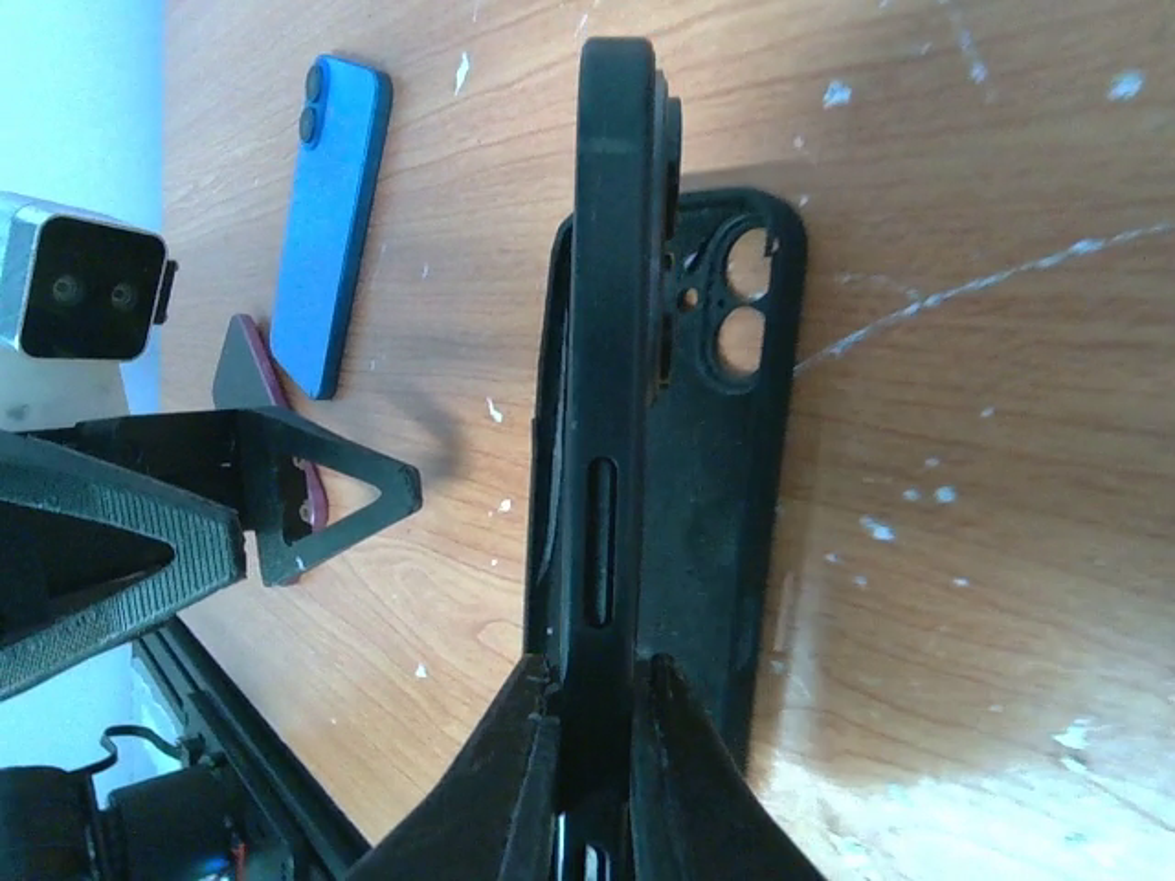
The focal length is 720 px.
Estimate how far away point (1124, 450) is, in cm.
11.6
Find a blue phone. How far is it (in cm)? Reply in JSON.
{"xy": [344, 118], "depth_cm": 30.3}
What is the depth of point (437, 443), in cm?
26.8
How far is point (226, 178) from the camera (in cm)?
44.0
